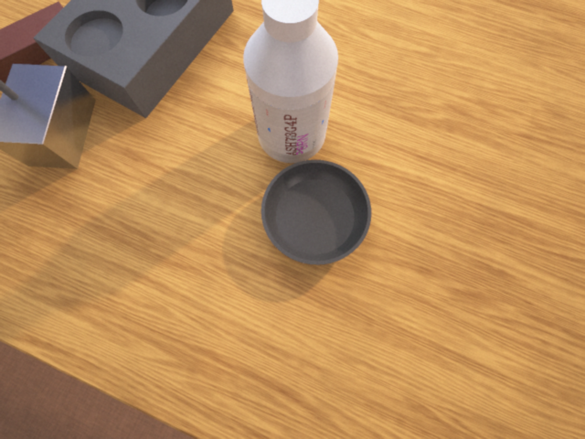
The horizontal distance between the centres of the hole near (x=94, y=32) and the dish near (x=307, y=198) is 23.5 cm.
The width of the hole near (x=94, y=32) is 4.8 cm.
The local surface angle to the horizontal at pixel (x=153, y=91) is 90°.
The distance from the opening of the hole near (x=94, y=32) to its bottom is 0.8 cm.
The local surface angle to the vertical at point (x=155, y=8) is 89°.
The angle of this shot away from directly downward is 17°.
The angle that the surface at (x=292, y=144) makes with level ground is 90°.
